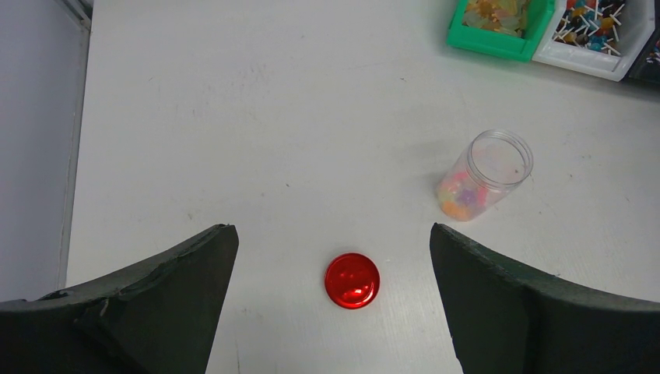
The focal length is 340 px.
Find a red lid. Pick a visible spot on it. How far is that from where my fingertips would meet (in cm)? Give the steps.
Where the fingertips would meet: pixel (330, 232), depth ≈ 14.9 cm
Red lid: pixel (351, 274), depth ≈ 39.6 cm
Forward = object depth - fingertip depth = 39.6 - 14.9 = 24.7 cm
Right of the fingertips ≈ 2.1 cm
Down from the fingertips ≈ 8.0 cm
Straight-line distance = √(forward² + right² + down²) = √(24.7² + 2.1² + 8.0²) = 26.0 cm
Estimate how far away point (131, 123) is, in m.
0.491
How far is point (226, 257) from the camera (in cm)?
13.9
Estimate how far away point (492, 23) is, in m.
0.507
